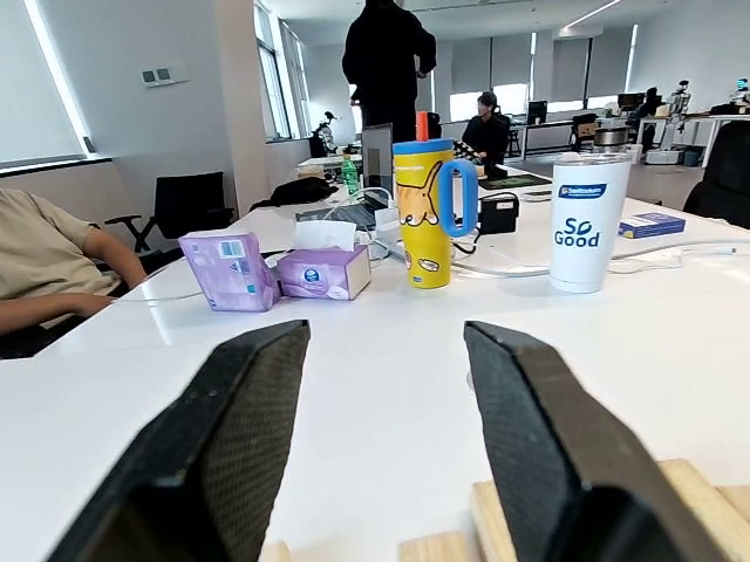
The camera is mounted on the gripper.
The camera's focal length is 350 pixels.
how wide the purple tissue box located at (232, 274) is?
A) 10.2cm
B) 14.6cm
A
